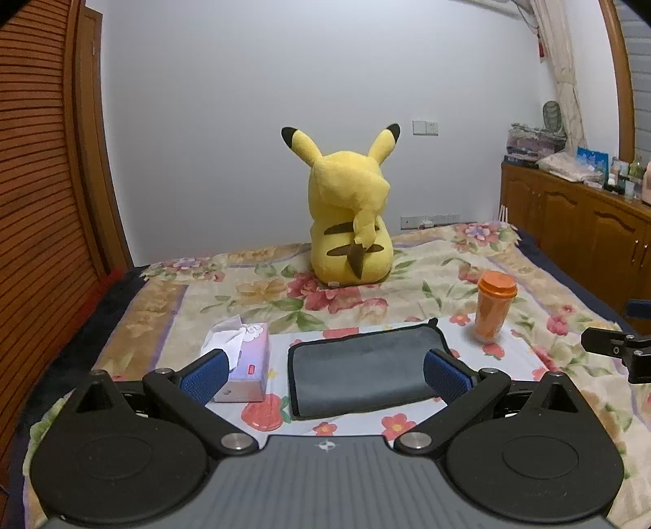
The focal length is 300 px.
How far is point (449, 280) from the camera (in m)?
0.826
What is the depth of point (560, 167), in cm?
119.9
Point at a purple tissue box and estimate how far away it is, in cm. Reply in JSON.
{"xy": [247, 381], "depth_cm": 44.0}
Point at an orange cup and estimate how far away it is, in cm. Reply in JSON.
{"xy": [498, 289], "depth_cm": 49.2}
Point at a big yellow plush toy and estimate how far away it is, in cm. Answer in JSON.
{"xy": [346, 186], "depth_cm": 70.8}
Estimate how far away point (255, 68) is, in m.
1.338
